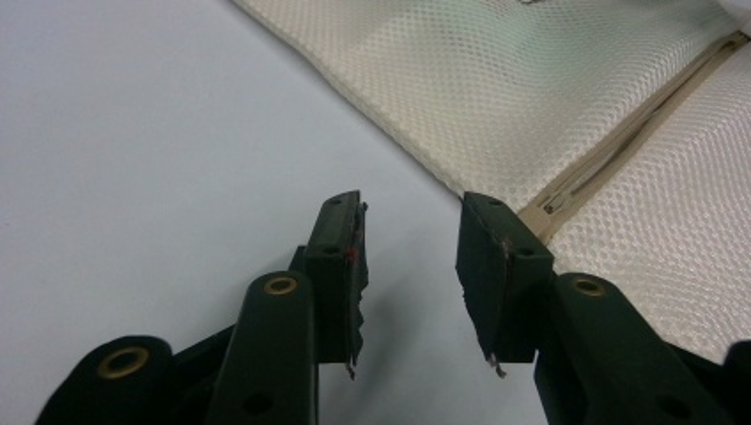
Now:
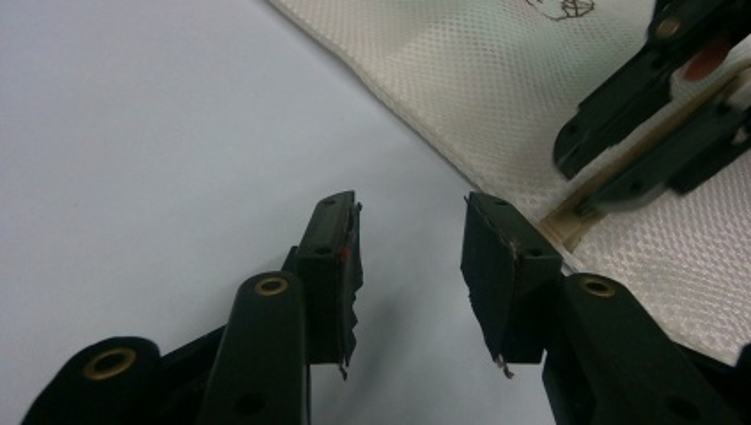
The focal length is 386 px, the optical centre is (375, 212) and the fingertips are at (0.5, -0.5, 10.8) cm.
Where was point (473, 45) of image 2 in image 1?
[440, 33]
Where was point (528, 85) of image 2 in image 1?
[498, 74]
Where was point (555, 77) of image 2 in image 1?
[526, 64]
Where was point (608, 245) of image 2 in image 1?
[581, 242]
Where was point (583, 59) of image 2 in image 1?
[556, 44]
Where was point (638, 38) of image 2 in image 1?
[612, 19]
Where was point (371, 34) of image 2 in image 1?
[332, 26]
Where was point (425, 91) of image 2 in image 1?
[390, 84]
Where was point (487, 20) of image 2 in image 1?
[454, 6]
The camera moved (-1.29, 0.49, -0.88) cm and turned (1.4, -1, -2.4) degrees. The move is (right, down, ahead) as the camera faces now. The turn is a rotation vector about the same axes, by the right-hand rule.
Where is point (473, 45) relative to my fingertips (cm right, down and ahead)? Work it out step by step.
Same point in image 1: (440, 33)
Lens distortion: small
With the camera's turn undone = (440, 33) rotated by (-1.4, 1, 2.4) degrees = (453, 47)
Shift in x = 453 - 473 = -20 px
Pixels from centre = 453 - 375 = 78 px
Depth = (focal length · move right - pixels from centre · move ahead) / shift = (386 · (-1.29) - 78 · (-0.88)) / (-20) = (-497.94 - (-68.64)) / (-20) = -429.3 / (-20) = 21.5 cm
Right of the camera ≈ 5.5 cm
Down from the camera ≈ -9.4 cm
From the fingertips = (right, down, depth) - fingertips = (5.5, -9.4, 21.5) - (0.5, -0.5, 10.8) = (5.0, -8.9, 10.7) cm
Would the fingertips close on that exact spot? no
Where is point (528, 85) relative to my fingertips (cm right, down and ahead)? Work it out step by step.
Same point in image 1: (498, 74)
Lens distortion: small
With the camera's turn undone = (498, 74) rotated by (-1.4, 1, 2.4) degrees = (510, 89)
Shift in x = 510 - 528 = -18 px
Pixels from centre = 510 - 375 = 135 px
Depth = (focal length · move right - pixels from centre · move ahead) / shift = (386 · (-1.29) - 135 · (-0.88)) / (-18) = (-497.94 - (-118.8)) / (-18) = -379.14 / (-18) = 21.1 cm
Right of the camera = (x - centre x) · depth / focal length = (528 - 375) · 21.1 / 386 = 8.4 cm
Down from the camera = (y - centre y) · depth / focal length = (85 - 212) · 21.1 / 386 = -6.9 cm
From the fingertips = (right, down, depth) - fingertips = (8.4, -6.9, 21.1) - (0.5, -0.5, 10.8) = (7.9, -6.4, 10.3) cm
Would the fingertips close on that exact spot? no
